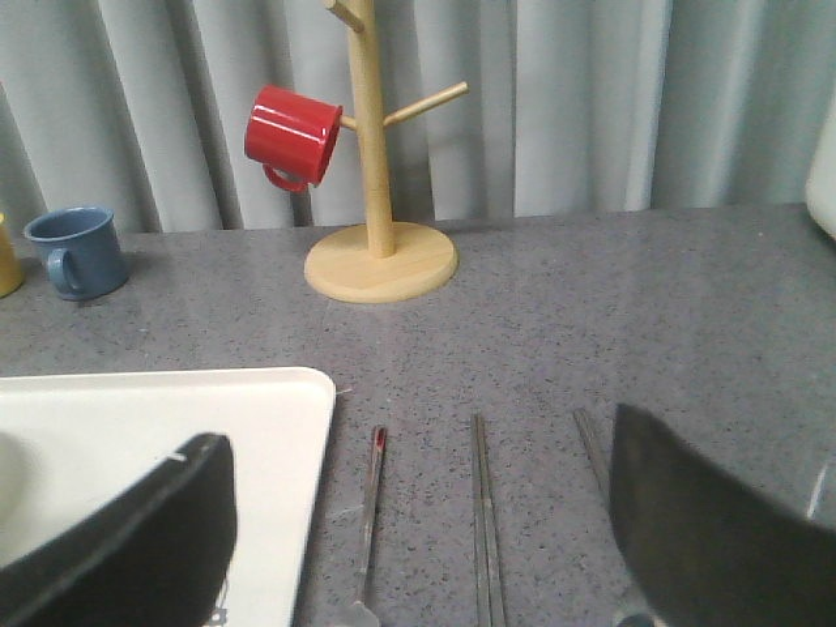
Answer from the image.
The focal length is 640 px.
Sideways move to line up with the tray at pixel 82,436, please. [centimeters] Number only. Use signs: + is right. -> -22.8
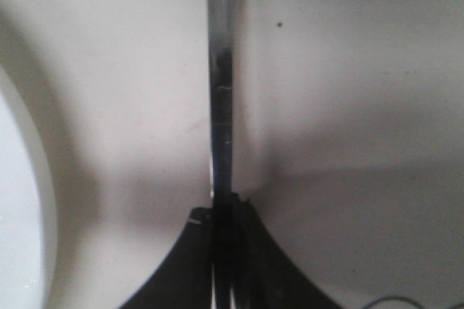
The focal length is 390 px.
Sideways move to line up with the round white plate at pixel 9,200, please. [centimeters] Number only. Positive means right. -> -7.5
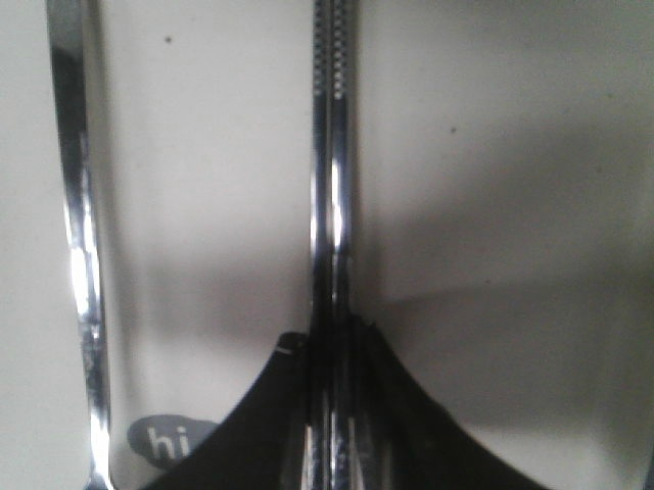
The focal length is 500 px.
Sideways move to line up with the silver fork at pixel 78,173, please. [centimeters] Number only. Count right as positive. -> -6.1
